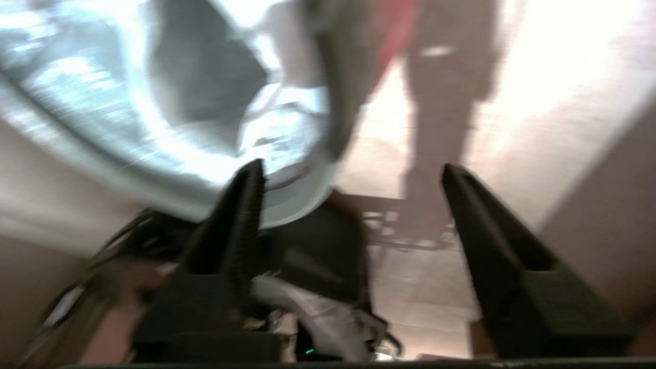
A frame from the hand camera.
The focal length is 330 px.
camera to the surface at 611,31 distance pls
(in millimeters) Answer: 379 mm
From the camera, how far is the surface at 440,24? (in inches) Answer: 15.8 in
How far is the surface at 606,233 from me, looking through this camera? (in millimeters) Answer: 664 mm
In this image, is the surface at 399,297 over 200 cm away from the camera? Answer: no
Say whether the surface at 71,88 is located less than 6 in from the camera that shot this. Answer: no
